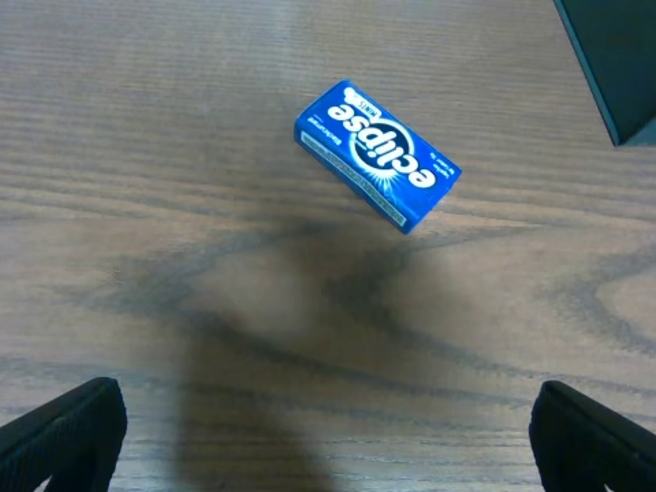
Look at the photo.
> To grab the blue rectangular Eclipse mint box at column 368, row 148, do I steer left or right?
right
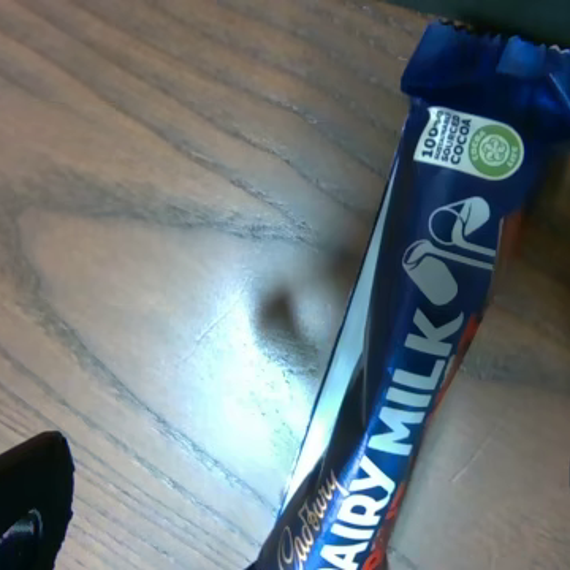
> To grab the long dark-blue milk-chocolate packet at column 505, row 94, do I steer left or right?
right
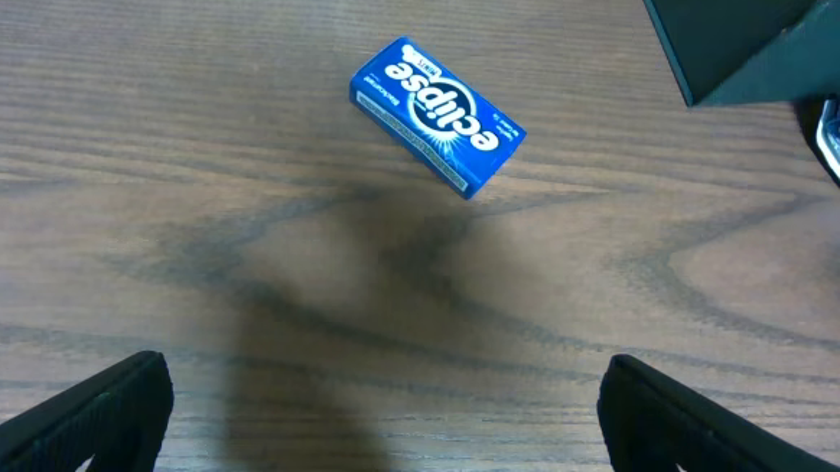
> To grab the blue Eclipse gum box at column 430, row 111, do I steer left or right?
right
